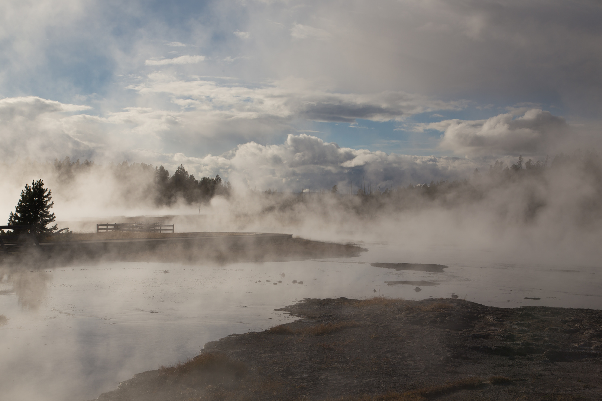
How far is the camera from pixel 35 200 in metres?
26.8

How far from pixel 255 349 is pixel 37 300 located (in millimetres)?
8668

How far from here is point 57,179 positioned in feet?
247

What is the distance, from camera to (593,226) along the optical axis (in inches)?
1469

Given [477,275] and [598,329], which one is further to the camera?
[477,275]

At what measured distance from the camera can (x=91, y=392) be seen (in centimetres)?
691

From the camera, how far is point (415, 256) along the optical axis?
3067cm

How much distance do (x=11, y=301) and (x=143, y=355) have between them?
23.5ft

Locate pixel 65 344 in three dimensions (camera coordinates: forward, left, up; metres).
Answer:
(9.10, 5.43, -3.31)

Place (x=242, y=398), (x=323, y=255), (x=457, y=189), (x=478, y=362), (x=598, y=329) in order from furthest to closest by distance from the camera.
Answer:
(x=457, y=189)
(x=323, y=255)
(x=598, y=329)
(x=478, y=362)
(x=242, y=398)

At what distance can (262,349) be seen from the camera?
9.05 meters

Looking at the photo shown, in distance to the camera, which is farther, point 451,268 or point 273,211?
point 273,211

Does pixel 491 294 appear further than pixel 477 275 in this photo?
No

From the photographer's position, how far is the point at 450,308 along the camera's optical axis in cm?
1259

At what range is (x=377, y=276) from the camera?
21.0m

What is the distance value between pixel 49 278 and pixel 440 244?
34723 mm

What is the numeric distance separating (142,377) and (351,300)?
8.57 m

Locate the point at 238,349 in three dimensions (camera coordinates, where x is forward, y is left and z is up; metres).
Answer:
(9.07, 1.43, -3.42)

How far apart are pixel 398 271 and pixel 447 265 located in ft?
15.2

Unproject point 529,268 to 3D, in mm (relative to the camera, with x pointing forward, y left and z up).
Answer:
(24859, -14385, -4289)

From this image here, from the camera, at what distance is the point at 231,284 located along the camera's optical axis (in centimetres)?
1753

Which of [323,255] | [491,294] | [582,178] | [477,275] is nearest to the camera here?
[491,294]

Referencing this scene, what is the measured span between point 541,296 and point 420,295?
5.06 metres
